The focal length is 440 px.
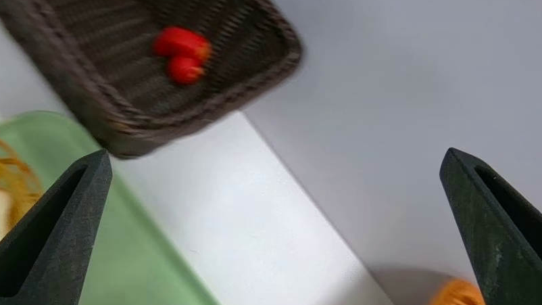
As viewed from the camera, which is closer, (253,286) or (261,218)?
(253,286)

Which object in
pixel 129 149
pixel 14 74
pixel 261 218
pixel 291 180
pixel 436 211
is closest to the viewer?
pixel 129 149

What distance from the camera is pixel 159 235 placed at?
0.33 meters

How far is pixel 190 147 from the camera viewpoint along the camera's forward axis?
39.6cm

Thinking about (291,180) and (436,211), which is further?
(291,180)

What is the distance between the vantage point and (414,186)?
379 mm

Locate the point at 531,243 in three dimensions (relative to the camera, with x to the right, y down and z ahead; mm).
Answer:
(52, 18, 92)

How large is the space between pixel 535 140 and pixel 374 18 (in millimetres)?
141

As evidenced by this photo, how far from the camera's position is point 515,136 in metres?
0.32

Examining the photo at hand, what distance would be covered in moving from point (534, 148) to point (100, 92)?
288 mm

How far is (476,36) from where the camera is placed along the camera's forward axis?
12.14 inches

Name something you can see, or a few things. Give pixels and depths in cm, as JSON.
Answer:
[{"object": "dark basket", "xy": [125, 24], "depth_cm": 40.9}]

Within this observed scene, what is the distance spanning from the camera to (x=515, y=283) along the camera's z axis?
8.6cm

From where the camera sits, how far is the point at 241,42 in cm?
40.3

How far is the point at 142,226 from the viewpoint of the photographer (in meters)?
0.33

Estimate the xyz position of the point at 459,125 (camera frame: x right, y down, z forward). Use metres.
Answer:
(0.138, -0.019, 0.338)

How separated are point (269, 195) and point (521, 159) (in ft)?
0.68

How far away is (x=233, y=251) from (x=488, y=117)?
0.716 ft
